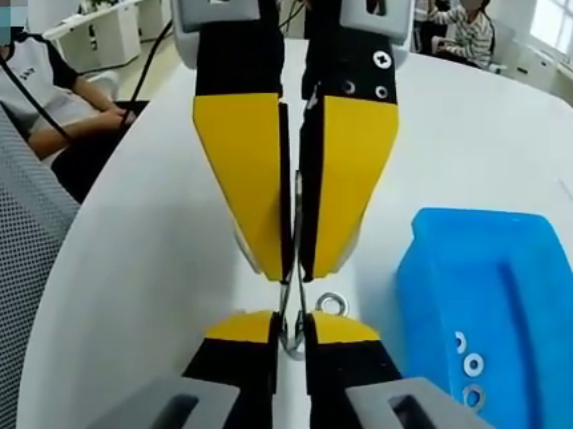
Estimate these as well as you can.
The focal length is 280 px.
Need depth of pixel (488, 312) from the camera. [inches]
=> 6.0 in
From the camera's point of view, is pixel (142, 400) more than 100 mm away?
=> No
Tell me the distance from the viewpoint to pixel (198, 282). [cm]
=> 17.1 cm
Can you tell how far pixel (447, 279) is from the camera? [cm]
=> 17.0 cm
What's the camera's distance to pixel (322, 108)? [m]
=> 0.065 m
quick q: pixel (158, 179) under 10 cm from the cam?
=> No
